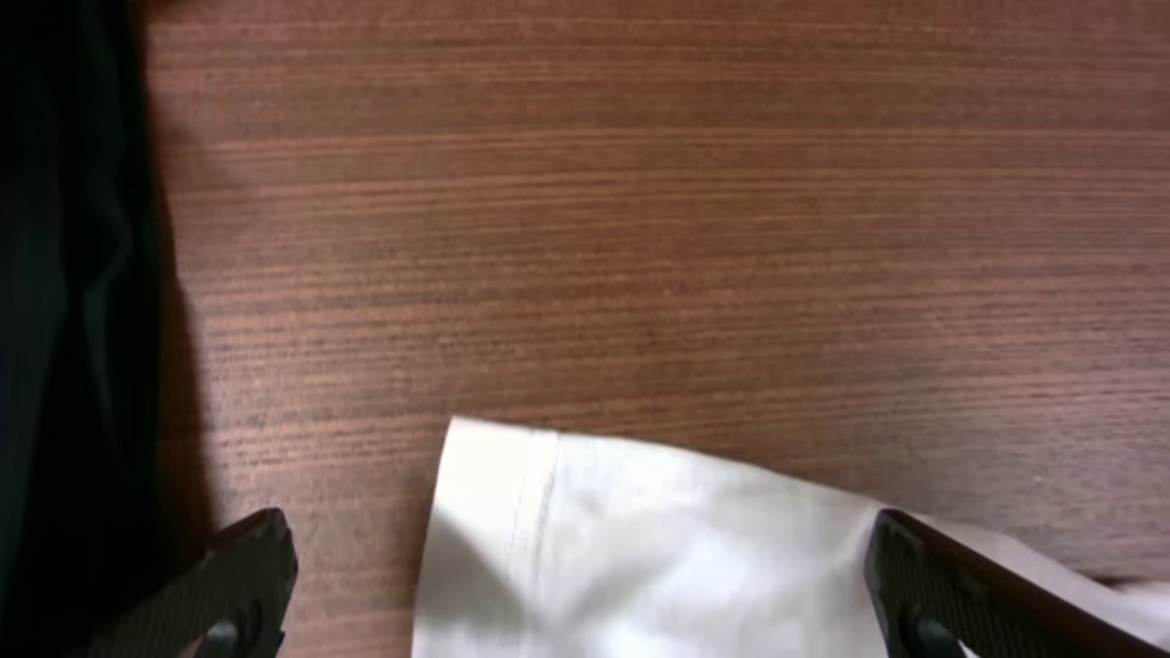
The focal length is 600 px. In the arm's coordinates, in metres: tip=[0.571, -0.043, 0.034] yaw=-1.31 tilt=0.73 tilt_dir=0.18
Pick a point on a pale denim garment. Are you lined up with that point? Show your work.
Pale denim garment: at (618, 547)
Spot straight below the gripper: (569, 527)
Error right in the image ≈ 0.011 m
Error up in the image ≈ -0.005 m
Image right, in the arm's axes = (cos(yaw), sin(yaw)) = (cos(-1.31), sin(-1.31)) = (0.258, -0.966)
Image up, in the arm's axes = (-sin(yaw), cos(yaw)) = (0.966, 0.258)
Move = error right × image right + error up × image up = 0.011 × (0.258, -0.966) + (-0.005) × (0.966, 0.258) = (-0.002, -0.012) m
Target = tip + move = (0.571, -0.043) + (-0.002, -0.012) = (0.569, -0.055) m
Distance to move = √((-0.002)² + (-0.012)²) = 0.012 m
Lined up (within 0.02 m)? 0.012 < 0.02, so yes
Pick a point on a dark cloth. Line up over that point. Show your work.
Dark cloth: at (83, 563)
Spot straight below the gripper: (569, 527)
Error right in the image ≈ -0.092 m
Error up in the image ≈ -0.007 m
Image right, in the arm's axes = (cos(yaw), sin(yaw)) = (cos(-1.31), sin(-1.31)) = (0.258, -0.966)
Image up, in the arm's axes = (-sin(yaw), cos(yaw)) = (0.966, 0.258)
Move = error right × image right + error up × image up = -0.092 × (0.258, -0.966) + (-0.007) × (0.966, 0.258) = (-0.030, 0.087) m
Target = tip + move = (0.571, -0.043) + (-0.030, 0.087) = (0.541, 0.044) m
Distance to move = √((-0.030)² + 0.087²) = 0.092 m
Lined up already (within 0.02 m)? 0.092 ≥ 0.02, so no
